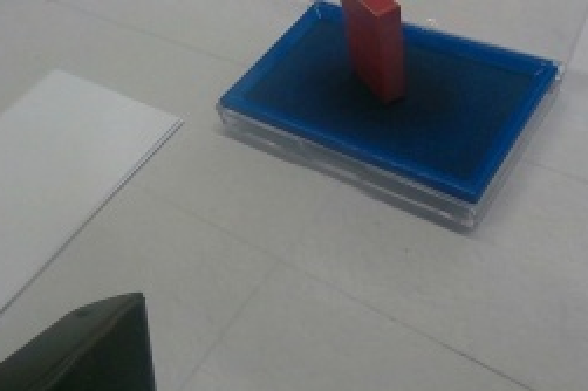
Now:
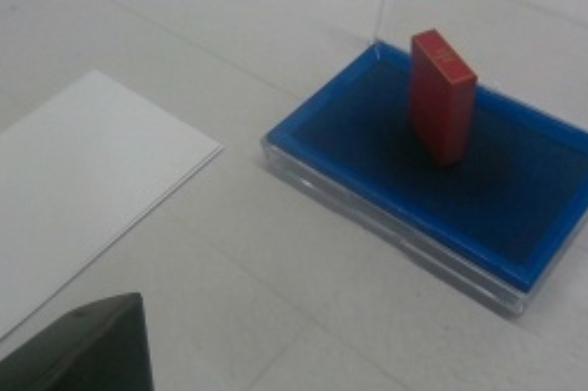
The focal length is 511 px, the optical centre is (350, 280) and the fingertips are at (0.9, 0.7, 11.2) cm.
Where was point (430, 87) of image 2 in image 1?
[361, 26]
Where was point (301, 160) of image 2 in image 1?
[254, 118]
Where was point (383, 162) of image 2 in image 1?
[331, 108]
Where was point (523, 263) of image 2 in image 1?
[471, 179]
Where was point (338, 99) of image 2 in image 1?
[284, 59]
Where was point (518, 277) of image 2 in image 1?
[466, 190]
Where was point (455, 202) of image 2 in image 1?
[402, 134]
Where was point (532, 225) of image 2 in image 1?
[476, 144]
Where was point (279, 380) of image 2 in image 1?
[254, 317]
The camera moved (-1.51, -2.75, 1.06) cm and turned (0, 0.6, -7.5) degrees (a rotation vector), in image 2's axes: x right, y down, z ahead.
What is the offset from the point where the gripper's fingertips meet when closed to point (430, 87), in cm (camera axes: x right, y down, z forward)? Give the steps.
Same point in image 1: (361, 26)
Lens distortion: small
With the camera's turn undone = (361, 26) rotated by (0, -0.6, 7.5) degrees = (389, 29)
Parallax in y = 29 − 87 = -58 px
Pixels from centre = 29 − 280 = -251 px
Depth = (focal length × move down − pixels from centre × move ahead) / parallax = (511 × (-2.75) − (-251) × 1.06) / (-58) = (-1405.25 − (-266.06)) / (-58) = -1139.19 / (-58) = 19.6 cm
Right of the camera = (x − centre x) × depth / focal length = (430 − 350) × 19.6 / 511 = 3.1 cm
Down from the camera = (y − centre y) × depth / focal length = (87 − 280) × 19.6 / 511 = -7.4 cm
From the fingertips = (right, down, depth) − fingertips = (3.1, -7.4, 19.6) − (0.9, 0.7, 11.2) = (2.2, -8.1, 8.4) cm
Would closing now pinch that exact spot? no
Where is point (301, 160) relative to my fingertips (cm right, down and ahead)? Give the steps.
Same point in image 1: (254, 118)
Lens distortion: small
With the camera's turn undone = (254, 118) rotated by (0, -0.6, 7.5) degrees = (270, 106)
Parallax in y = 106 − 160 = -54 px
Pixels from centre = 106 − 280 = -174 px
Depth = (focal length × move down − pixels from centre × move ahead) / parallax = (511 × (-2.75) − (-174) × 1.06) / (-54) = (-1405.25 − (-184.44)) / (-54) = -1220.81 / (-54) = 22.6 cm
Right of the camera = (x − centre x) × depth / focal length = (301 − 350) × 22.6 / 511 = -2.2 cm
Down from the camera = (y − centre y) × depth / focal length = (160 − 280) × 22.6 / 511 = -5.3 cm
From the fingertips = (right, down, depth) − fingertips = (-2.2, -5.3, 22.6) − (0.9, 0.7, 11.2) = (-3.1, -6.0, 11.4) cm
Would closing now pinch that exact spot? no
